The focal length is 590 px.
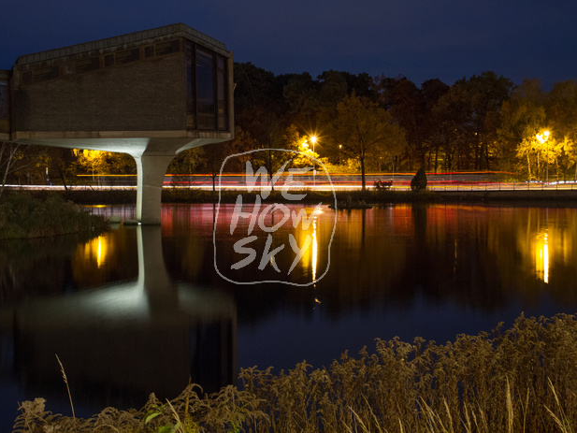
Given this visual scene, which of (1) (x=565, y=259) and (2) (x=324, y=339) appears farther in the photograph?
(1) (x=565, y=259)

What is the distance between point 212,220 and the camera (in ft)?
121

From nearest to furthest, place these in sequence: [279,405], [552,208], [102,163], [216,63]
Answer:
[279,405] < [216,63] < [552,208] < [102,163]

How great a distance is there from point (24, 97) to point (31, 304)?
1811cm

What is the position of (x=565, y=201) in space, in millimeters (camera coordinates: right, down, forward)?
(24300, -1314, 52108)

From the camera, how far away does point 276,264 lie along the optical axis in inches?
767

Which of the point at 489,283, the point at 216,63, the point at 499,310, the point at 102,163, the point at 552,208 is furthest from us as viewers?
the point at 102,163

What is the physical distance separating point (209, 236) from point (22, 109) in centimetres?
1122

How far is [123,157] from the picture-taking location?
7205 cm

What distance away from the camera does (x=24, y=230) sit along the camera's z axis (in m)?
26.5

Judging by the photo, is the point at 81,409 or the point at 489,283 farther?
the point at 489,283

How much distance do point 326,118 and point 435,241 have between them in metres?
51.5

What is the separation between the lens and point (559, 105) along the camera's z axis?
69.4 metres

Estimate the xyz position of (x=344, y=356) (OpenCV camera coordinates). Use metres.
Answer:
(0.72, 1.79, 7.51)

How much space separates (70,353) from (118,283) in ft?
20.8

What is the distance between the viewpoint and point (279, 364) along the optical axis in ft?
31.4

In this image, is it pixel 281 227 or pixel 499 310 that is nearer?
pixel 499 310

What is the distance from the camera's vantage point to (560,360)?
23.6ft

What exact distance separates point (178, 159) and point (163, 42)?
4406 cm

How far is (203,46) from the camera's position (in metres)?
29.8

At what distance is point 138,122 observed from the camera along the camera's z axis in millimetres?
28603

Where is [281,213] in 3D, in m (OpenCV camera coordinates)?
(-0.55, -0.20, 42.72)

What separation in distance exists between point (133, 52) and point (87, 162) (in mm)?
41686
